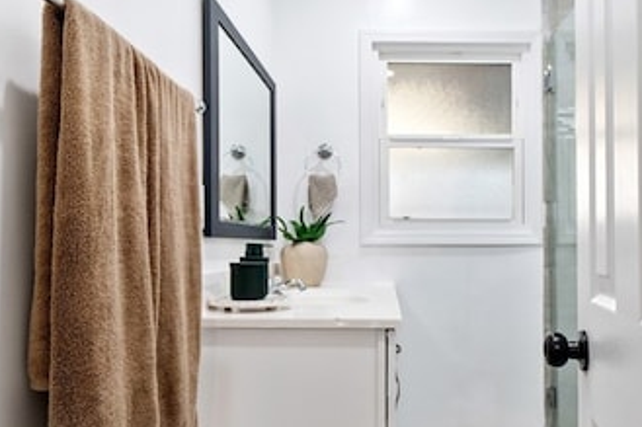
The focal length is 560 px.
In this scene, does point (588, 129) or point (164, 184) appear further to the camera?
point (164, 184)

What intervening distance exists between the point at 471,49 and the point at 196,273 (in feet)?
6.48

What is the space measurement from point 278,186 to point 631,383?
2.16 m

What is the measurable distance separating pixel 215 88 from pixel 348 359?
0.91 meters

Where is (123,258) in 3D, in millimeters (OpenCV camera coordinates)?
(-302, 73, 902)

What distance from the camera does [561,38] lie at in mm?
2559

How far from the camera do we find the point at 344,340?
137cm

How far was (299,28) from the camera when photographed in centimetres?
276

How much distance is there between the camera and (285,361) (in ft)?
4.59

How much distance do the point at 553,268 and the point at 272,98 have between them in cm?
152

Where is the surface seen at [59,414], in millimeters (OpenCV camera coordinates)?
(-344, 270, 764)

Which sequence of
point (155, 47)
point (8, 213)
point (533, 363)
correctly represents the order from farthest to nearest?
point (533, 363), point (155, 47), point (8, 213)

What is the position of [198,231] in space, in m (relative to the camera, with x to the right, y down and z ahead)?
(-0.27, 0.04, 1.29)

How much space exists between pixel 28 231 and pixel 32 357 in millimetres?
183

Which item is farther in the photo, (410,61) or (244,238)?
(410,61)

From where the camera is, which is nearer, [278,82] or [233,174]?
[233,174]

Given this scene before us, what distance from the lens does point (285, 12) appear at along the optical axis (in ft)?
9.06

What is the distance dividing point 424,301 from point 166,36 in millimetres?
1685

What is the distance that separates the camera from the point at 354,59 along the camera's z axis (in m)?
2.73

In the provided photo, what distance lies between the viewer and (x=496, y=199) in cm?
267

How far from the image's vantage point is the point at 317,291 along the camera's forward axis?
2.29 meters

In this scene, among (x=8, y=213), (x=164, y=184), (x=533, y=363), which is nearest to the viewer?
(x=8, y=213)

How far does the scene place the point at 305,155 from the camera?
2721 millimetres
